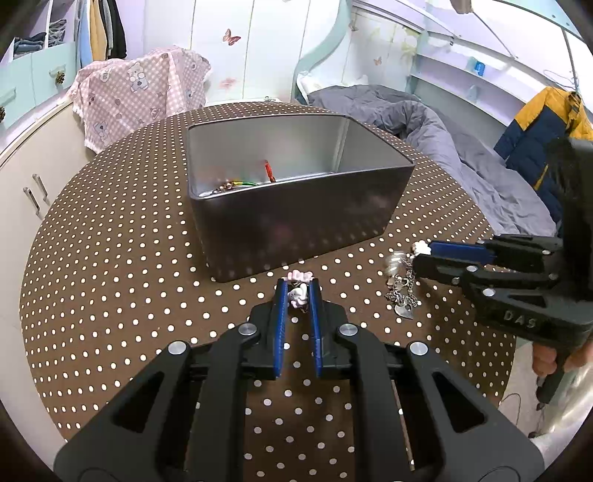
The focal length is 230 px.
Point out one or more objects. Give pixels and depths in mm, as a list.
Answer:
- pink charm (298,295): 121 mm
- tin (297,223): 126 mm

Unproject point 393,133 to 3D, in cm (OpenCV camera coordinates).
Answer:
(52.5, -52.6, 110.6)

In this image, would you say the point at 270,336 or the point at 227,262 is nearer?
the point at 270,336

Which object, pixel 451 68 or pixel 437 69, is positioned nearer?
pixel 451 68

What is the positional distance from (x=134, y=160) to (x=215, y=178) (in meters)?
0.143

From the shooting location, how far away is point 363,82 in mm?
1583

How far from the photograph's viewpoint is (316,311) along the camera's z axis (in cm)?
8.9

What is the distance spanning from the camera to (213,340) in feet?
0.359

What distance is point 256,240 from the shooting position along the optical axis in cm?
12.2

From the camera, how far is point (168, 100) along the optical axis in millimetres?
688

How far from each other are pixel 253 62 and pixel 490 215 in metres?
1.635

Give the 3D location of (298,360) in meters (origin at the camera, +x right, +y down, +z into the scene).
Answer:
(0.001, 0.071, 0.109)

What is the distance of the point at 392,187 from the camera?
14.0cm

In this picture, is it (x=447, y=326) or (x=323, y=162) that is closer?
(x=447, y=326)

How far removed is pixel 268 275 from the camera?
146mm

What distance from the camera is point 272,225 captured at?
0.119 m

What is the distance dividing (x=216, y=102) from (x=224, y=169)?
1570 mm

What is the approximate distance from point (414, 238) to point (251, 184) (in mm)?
155
